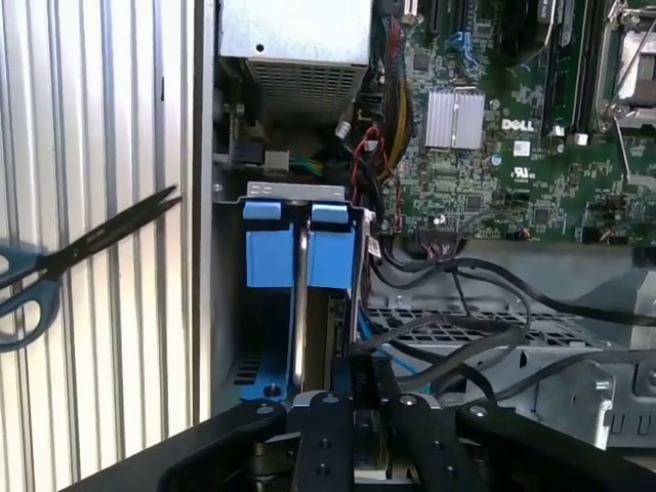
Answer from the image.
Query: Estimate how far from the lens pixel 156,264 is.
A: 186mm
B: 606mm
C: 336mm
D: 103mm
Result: C: 336mm
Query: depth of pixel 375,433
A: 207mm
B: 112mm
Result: B: 112mm
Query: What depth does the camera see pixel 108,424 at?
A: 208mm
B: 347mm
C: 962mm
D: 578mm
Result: B: 347mm
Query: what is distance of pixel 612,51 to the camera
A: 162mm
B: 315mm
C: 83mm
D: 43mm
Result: B: 315mm
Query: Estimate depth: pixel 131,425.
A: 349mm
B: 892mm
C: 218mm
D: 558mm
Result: A: 349mm
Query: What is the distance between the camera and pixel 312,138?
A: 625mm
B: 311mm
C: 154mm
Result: B: 311mm
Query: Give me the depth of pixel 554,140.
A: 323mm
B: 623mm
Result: A: 323mm
